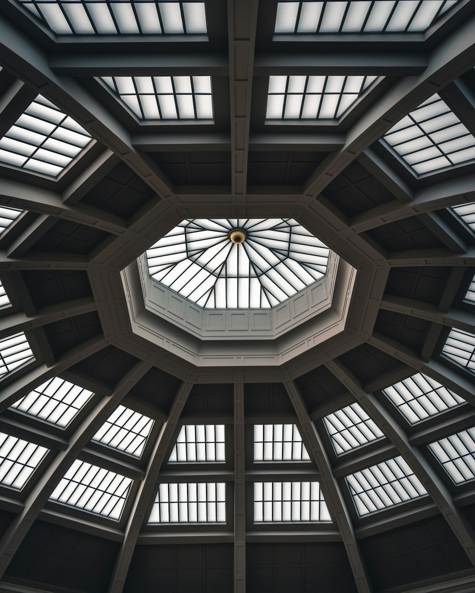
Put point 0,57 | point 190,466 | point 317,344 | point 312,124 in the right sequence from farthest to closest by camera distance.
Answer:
point 190,466
point 317,344
point 312,124
point 0,57

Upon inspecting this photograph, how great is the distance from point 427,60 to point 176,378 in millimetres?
17821

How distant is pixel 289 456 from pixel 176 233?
555 inches

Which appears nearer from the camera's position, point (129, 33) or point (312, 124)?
point (129, 33)

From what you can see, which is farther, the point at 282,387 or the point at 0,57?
the point at 282,387

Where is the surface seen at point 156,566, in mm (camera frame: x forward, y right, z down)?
(27172, -4484, 14952)

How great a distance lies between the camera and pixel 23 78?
461 inches

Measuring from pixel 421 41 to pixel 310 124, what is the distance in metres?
3.76

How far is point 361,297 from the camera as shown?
20453mm

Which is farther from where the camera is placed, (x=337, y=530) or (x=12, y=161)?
(x=337, y=530)

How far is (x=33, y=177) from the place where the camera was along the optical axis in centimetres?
1547

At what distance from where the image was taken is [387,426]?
2416 cm

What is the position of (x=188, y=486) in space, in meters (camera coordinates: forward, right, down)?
(27.83, -2.76, 10.82)

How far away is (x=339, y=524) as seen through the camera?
87.1 ft

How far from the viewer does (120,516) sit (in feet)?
89.1

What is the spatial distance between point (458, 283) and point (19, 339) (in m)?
18.2

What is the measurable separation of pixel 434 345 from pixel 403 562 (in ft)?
43.5

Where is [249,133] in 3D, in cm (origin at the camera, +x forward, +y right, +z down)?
(1491, 37, -496)

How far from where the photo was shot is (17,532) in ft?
76.9

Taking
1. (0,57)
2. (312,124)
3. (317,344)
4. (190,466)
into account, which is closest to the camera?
(0,57)

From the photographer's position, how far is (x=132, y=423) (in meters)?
26.2

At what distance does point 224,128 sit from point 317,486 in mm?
21150

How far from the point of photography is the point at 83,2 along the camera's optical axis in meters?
11.2
